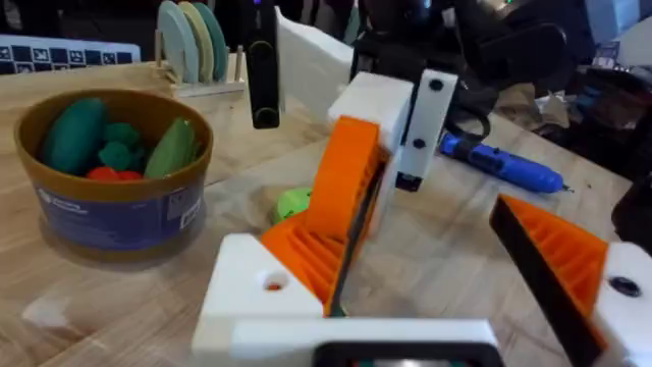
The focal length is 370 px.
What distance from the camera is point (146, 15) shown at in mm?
3695

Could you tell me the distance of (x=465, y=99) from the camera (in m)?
0.779

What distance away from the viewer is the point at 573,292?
114 mm

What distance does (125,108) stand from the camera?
1.158 feet

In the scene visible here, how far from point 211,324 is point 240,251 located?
29mm

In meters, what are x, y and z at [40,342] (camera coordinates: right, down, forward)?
(-0.194, 0.106, 0.254)

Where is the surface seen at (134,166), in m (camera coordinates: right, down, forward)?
(-0.170, -0.019, 0.335)

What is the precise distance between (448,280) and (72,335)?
34.6 centimetres

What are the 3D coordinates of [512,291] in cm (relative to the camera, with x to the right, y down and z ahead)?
(21.5, 11.8, 42.1)

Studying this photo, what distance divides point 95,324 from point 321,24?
3.172 meters

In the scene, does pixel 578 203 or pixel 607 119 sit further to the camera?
pixel 607 119

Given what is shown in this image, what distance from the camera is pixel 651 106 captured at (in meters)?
1.648

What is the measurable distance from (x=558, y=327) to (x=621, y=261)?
0.092 ft

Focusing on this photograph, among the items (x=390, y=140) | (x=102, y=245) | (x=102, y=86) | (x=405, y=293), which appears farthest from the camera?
(x=102, y=86)

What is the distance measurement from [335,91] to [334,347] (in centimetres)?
21.1

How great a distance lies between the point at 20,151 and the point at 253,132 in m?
0.319

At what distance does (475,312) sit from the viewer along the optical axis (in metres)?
0.380

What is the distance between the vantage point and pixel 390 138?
0.569ft

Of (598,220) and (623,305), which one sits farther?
(598,220)

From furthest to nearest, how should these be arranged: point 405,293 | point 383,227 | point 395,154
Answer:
1. point 383,227
2. point 405,293
3. point 395,154

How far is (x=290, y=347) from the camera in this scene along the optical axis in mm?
85

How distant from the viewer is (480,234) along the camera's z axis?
0.493 meters

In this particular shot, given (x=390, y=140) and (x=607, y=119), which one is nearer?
(x=390, y=140)
